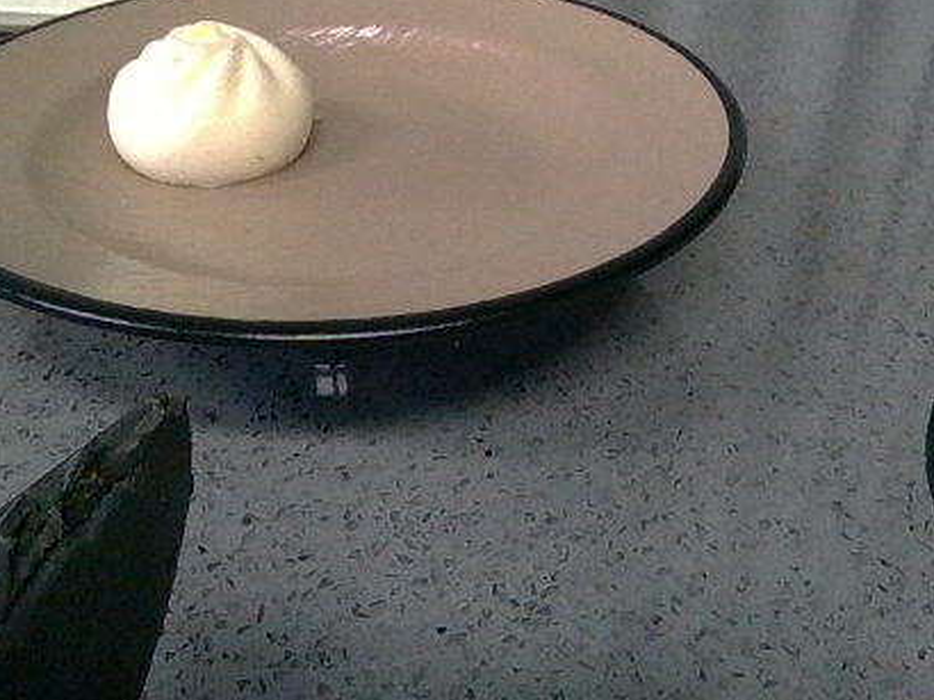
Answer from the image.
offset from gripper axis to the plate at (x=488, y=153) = left: 0.1cm, then down: 5.3cm
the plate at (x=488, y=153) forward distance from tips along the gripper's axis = 17.7cm
